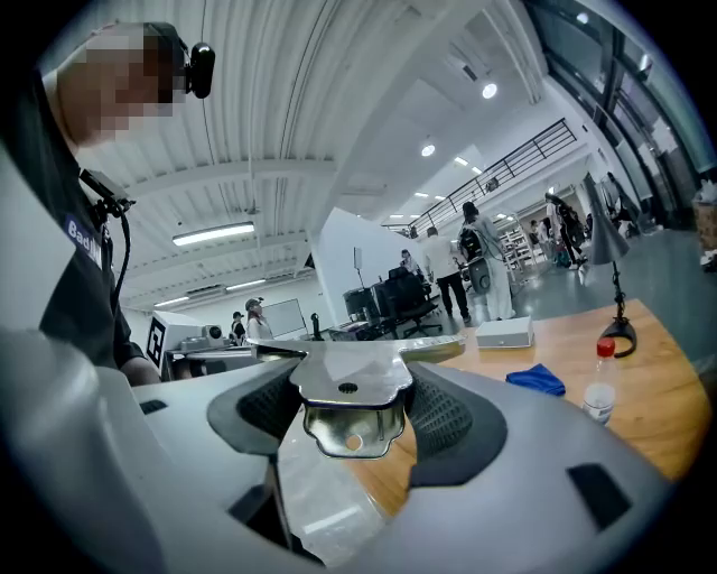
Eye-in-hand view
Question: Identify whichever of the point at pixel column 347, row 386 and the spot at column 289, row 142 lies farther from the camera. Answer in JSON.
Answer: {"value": "spot at column 289, row 142"}

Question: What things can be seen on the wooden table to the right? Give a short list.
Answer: A lamp, a capped bottle, a blue cloth and a white box

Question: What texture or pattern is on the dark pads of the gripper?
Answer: A grid of small raised bumps or dimples

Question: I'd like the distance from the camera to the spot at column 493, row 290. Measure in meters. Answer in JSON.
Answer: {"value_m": 1.67}

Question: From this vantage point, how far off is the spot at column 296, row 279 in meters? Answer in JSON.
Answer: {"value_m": 4.87}

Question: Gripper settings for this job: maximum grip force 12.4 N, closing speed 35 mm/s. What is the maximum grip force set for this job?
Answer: The maximum grip force is set to 12.4 N.

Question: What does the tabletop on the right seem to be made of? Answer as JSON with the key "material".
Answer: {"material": "wood"}

